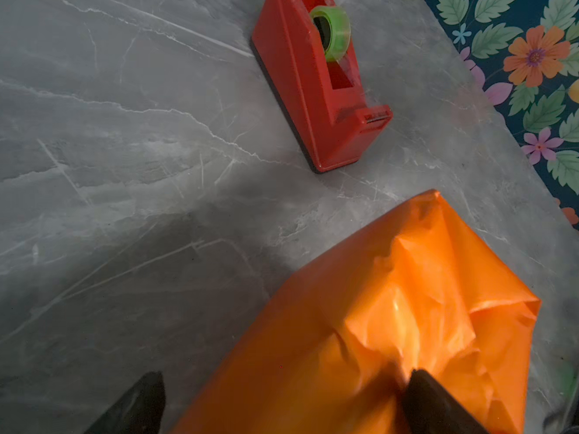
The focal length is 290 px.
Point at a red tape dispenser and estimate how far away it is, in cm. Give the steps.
Pixel: (320, 78)
Edge pixels: (273, 89), (354, 51)
Size in the image = √((354 - 273)² + (89 - 51)²) = 89 px
Real size ≈ 7.8 cm
Distance from the camera = focal length × real size / size in the image = 290 × 7.8 / 89 = 25.4 cm
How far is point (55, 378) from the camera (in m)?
0.15
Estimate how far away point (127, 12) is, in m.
0.24
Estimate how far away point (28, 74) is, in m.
0.19
